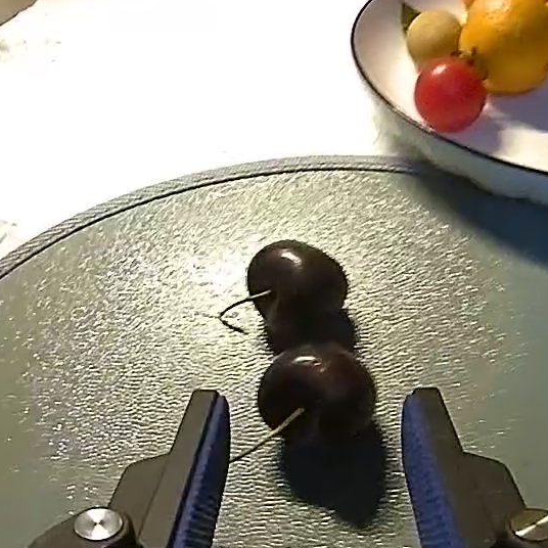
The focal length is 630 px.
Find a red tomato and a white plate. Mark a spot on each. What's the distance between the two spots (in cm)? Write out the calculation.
Red tomato: pixel (451, 96), depth ≈ 22.1 cm
White plate: pixel (536, 146), depth ≈ 22.5 cm
Offset across the image ≈ 3.8 cm
Depth offset = 22.5 - 22.1 = 0.4 cm
Straight-line distance = √(offset across the image² + depth offset²) = √(3.8² + 0.4²) = 3.8 cm
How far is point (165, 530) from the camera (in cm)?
7.6
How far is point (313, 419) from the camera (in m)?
0.143
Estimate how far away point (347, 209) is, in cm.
21.5
